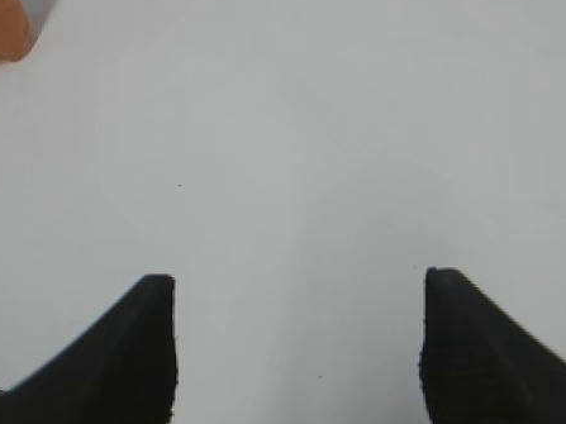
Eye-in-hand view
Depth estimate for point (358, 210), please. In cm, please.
39.6 cm.

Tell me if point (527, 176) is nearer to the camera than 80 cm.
Yes.

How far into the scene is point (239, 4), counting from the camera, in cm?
51.0 cm.

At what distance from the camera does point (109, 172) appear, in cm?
41.2 cm.

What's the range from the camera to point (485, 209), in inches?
15.6 in.

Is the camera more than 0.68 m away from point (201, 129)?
No.

